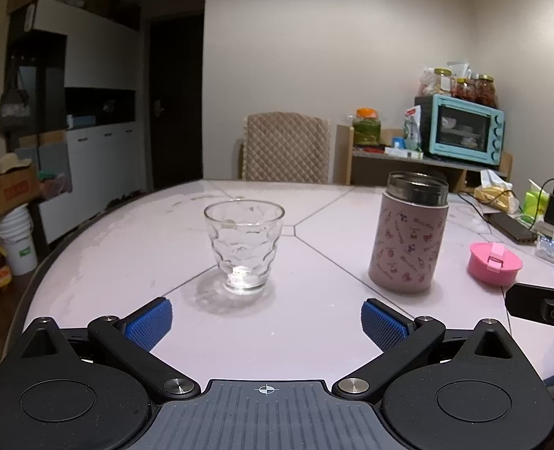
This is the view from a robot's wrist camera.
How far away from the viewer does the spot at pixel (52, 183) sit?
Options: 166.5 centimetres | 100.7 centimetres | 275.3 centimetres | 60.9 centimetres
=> 166.5 centimetres
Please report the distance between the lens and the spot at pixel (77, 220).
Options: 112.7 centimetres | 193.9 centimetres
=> 193.9 centimetres
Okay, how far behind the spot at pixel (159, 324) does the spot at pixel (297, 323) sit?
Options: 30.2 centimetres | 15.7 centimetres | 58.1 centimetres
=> 15.7 centimetres
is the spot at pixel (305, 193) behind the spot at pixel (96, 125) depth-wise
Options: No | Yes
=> No
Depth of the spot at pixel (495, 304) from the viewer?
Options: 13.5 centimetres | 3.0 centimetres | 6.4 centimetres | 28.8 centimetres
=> 28.8 centimetres
